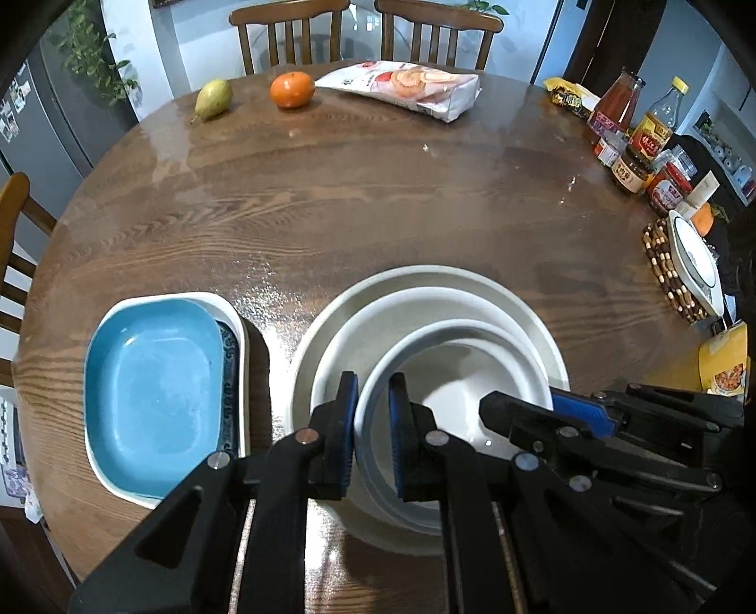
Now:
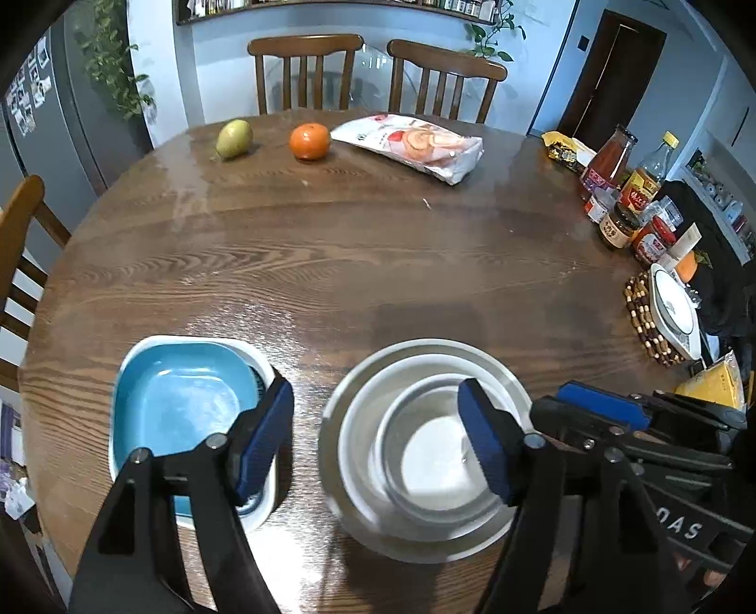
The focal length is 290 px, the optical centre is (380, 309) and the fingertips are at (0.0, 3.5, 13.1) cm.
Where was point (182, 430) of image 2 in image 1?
[152, 399]
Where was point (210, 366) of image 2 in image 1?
[178, 326]
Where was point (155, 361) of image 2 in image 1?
[123, 328]
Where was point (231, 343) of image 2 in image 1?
[200, 296]
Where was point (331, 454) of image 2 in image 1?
[303, 415]
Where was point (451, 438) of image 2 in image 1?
[461, 401]
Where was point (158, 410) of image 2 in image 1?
[127, 382]
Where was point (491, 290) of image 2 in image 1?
[497, 229]
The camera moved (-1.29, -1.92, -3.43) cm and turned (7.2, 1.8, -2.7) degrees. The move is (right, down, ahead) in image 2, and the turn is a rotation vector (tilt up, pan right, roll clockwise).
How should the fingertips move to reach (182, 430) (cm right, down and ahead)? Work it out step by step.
Match in image 1: (152, 399)
Lens distortion: too large to triangulate
Depth: about 16.8 cm
Right of the camera: about -15.0 cm
Down from the camera: about 9.1 cm
From the fingertips = (right, down, depth) - fingertips = (-15.0, 9.1, 16.8) - (0.0, 3.5, 13.1) = (-15.0, 5.6, 3.7) cm
Between the fingers? no
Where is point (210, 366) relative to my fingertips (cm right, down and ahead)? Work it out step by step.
Match in image 1: (178, 326)
Lens distortion: too large to triangulate
Depth: about 19.2 cm
Right of the camera: about -13.0 cm
Down from the camera: about 4.4 cm
From the fingertips = (right, down, depth) - fingertips = (-13.0, 4.4, 19.2) - (0.0, 3.5, 13.1) = (-13.0, 0.9, 6.1) cm
Between the fingers? no
